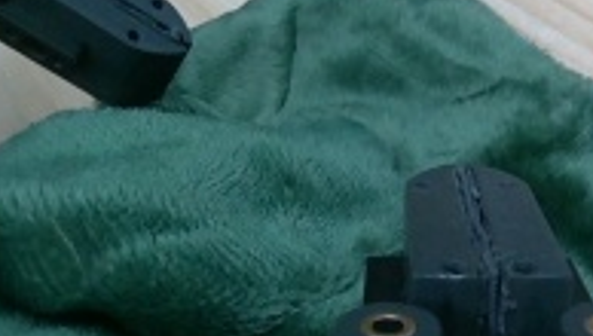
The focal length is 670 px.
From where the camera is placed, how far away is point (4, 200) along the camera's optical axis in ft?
0.33

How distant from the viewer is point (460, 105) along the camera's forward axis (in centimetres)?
13.9

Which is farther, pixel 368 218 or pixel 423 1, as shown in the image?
pixel 423 1

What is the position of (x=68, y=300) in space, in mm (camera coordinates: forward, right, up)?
(101, -32, -19)

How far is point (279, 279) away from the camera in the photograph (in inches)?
4.00

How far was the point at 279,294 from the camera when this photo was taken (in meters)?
0.10

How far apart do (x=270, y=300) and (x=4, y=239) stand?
38mm

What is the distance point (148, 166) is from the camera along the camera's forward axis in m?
0.11

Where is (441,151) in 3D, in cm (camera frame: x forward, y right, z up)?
(12.9, 2.9, 0.3)

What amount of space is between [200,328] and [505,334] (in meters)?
0.05

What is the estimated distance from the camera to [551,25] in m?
0.22

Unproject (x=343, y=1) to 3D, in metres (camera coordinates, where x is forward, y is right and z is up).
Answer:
(0.183, 0.013, 0.045)

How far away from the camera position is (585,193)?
0.11 metres

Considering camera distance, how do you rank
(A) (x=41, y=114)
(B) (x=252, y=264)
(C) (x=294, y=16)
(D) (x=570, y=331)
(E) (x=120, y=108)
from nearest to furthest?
1. (D) (x=570, y=331)
2. (B) (x=252, y=264)
3. (E) (x=120, y=108)
4. (C) (x=294, y=16)
5. (A) (x=41, y=114)

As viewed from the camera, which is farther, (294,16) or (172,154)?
(294,16)

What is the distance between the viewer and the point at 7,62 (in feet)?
0.99

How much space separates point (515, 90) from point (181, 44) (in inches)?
2.99

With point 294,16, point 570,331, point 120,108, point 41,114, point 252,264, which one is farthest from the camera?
point 41,114

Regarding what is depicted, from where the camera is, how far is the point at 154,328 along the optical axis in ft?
0.34

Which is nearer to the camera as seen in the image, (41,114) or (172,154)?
(172,154)

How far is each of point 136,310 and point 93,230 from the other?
0.043 feet

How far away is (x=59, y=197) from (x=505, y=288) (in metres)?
0.07
